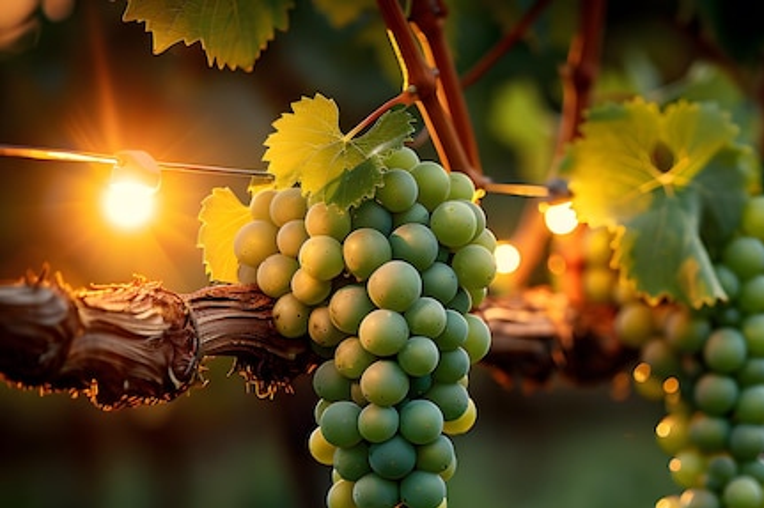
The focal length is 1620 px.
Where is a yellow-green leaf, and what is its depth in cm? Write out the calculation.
Position in the image: (220, 232)
Edges: (218, 280), (224, 188)
Size in the image = √((224 − 218)² + (280 − 188)²) = 92 px
True size ≈ 3.6 cm
Depth = focal length × true size / size in the image = 1620 × 3.6 / 92 = 63.4 cm
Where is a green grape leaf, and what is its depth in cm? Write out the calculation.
Position in the image: (660, 190)
Edges: (633, 101), (693, 305)
Size in the image = √((693 − 633)² + (305 − 101)²) = 213 px
True size ≈ 9.2 cm
Depth = focal length × true size / size in the image = 1620 × 9.2 / 213 = 70.0 cm
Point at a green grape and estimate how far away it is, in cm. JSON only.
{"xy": [380, 358], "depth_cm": 57.2}
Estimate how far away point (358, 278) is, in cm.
57.6
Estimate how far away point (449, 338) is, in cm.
57.9
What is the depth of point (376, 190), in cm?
59.0
